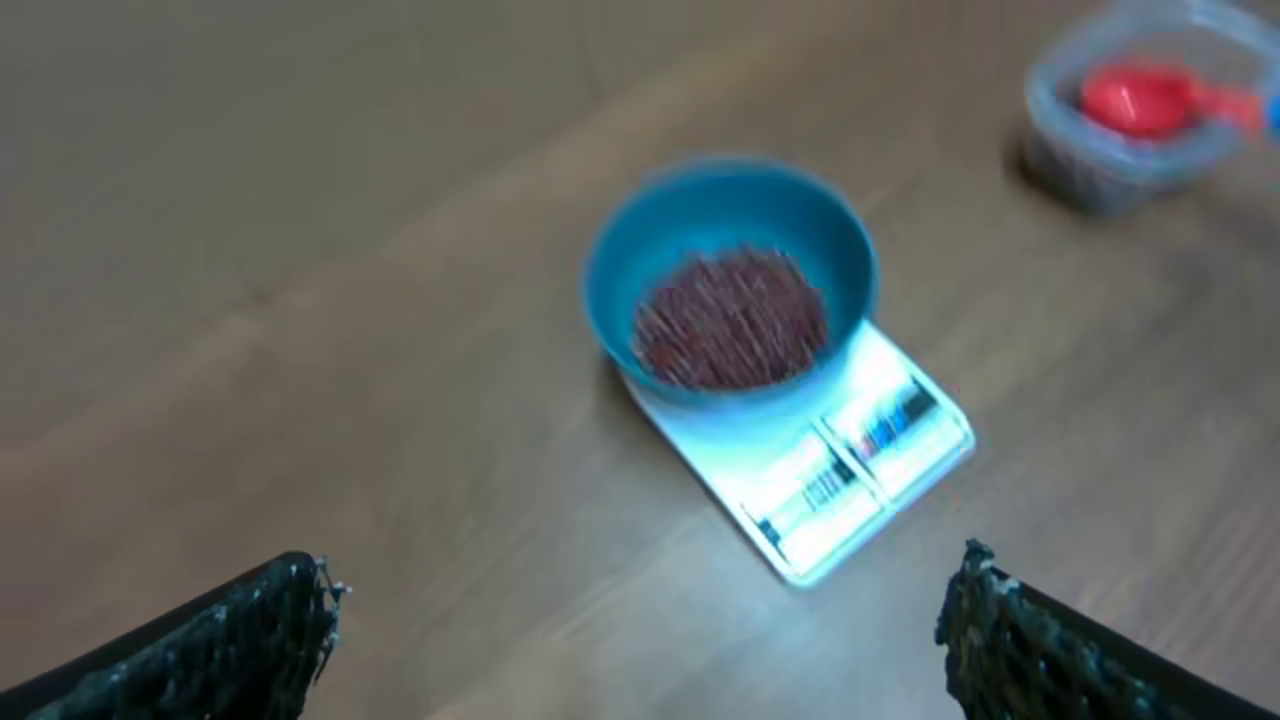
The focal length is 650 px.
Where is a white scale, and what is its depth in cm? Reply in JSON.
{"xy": [815, 459], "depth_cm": 40.6}
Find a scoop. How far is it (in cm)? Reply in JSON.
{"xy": [1149, 101], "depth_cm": 45.6}
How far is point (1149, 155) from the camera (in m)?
0.433
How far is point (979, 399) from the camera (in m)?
0.432
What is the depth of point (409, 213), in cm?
57.0
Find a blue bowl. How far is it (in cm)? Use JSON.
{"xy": [717, 207], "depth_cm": 43.7}
